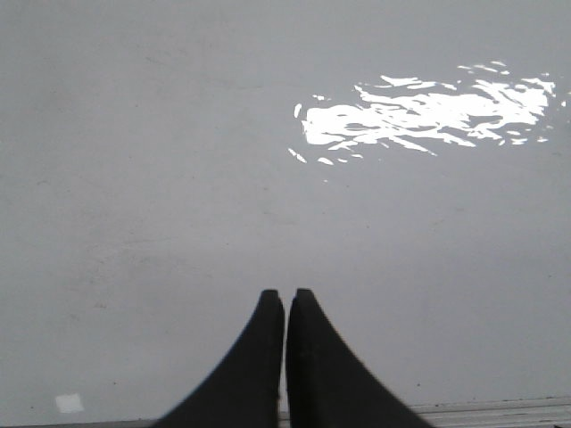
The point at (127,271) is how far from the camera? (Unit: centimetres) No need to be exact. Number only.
20

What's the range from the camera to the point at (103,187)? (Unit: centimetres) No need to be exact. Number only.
21

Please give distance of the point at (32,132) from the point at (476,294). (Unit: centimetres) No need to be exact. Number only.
22

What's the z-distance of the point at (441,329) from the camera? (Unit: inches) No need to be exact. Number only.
7

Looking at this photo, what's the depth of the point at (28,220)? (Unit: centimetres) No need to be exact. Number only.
21

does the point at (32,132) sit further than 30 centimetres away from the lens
no

